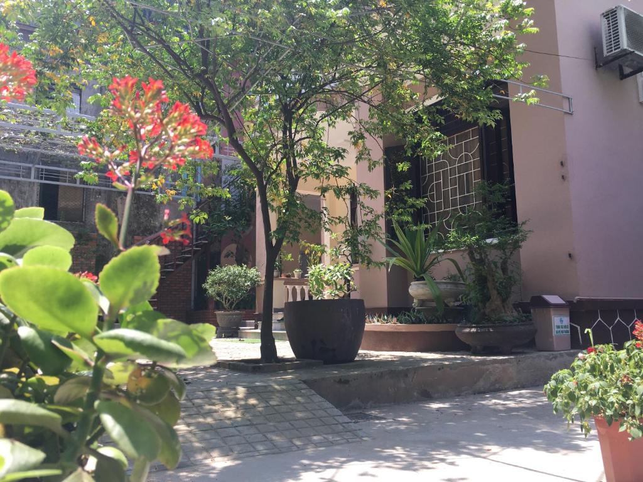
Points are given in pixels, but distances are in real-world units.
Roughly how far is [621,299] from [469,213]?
7.33 ft

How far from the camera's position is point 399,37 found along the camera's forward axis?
589 centimetres

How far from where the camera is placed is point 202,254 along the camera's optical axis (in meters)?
16.3

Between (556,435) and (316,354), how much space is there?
113 inches

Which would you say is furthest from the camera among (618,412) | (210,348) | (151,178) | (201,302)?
(201,302)

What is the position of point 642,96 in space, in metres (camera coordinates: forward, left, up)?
(7.96, -4.68, 2.10)

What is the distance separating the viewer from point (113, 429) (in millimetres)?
565

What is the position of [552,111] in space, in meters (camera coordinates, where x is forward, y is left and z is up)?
(7.28, -3.08, 1.73)

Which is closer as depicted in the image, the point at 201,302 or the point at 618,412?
the point at 618,412

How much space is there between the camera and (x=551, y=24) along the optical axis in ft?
24.2

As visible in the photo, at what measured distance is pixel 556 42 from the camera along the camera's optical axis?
7.32m

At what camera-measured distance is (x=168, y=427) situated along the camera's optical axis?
68cm

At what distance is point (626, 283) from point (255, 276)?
28.2 feet

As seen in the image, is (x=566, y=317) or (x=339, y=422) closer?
(x=339, y=422)

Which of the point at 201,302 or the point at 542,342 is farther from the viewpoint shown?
the point at 201,302

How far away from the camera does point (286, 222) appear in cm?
609

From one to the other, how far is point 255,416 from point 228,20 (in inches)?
151

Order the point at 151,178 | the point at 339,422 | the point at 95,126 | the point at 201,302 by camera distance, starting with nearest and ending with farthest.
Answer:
the point at 151,178 → the point at 339,422 → the point at 95,126 → the point at 201,302

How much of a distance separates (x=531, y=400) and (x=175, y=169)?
17.6 feet

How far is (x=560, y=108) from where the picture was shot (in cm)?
718

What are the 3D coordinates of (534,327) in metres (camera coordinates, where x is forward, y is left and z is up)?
(6.59, -2.56, -1.05)

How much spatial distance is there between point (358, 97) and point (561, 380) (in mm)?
5014

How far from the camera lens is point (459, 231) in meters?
7.31
